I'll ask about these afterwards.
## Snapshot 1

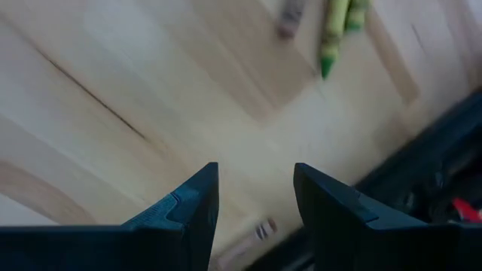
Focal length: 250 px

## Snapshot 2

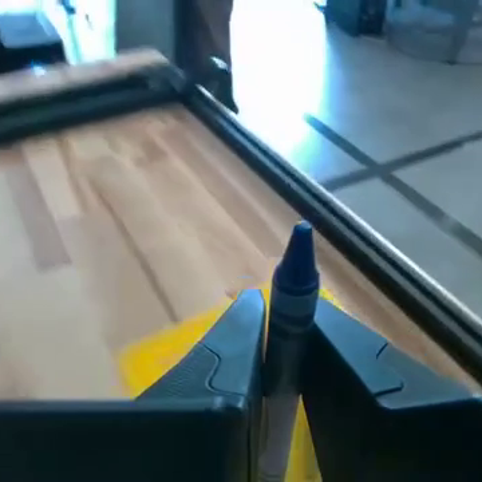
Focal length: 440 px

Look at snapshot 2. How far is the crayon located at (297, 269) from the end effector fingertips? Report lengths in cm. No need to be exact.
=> 3 cm.
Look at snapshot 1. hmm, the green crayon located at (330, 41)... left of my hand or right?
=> right
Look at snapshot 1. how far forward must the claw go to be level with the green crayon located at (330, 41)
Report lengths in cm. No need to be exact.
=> 5 cm.
